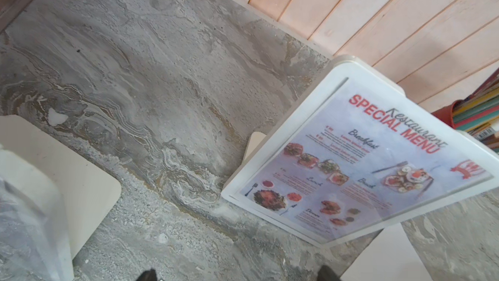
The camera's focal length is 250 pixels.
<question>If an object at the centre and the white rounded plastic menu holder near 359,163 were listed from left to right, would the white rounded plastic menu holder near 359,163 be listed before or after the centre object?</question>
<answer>After</answer>
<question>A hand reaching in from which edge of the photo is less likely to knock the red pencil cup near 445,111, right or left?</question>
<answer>Left</answer>
